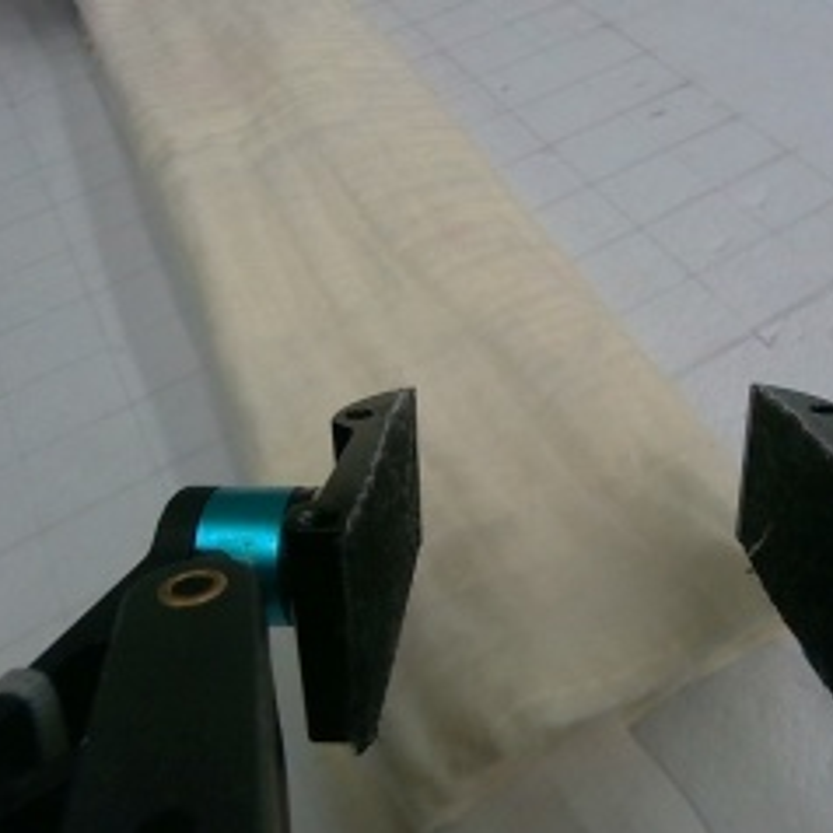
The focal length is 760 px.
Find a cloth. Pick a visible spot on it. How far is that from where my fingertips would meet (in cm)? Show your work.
Where the fingertips would meet: at (563, 463), depth ≈ 11.2 cm
Cloth: at (376, 274), depth ≈ 17.1 cm
Forward = object depth - fingertip depth = 17.1 - 11.2 = 5.9 cm
Right of the fingertips ≈ -3.7 cm
Down from the fingertips ≈ -3.9 cm
Distance = √(forward² + right² + down²) = √(5.9² + (-3.7)² + (-3.9)²) = 8.0 cm
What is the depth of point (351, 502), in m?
0.07
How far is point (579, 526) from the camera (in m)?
0.12
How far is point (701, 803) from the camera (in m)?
0.11
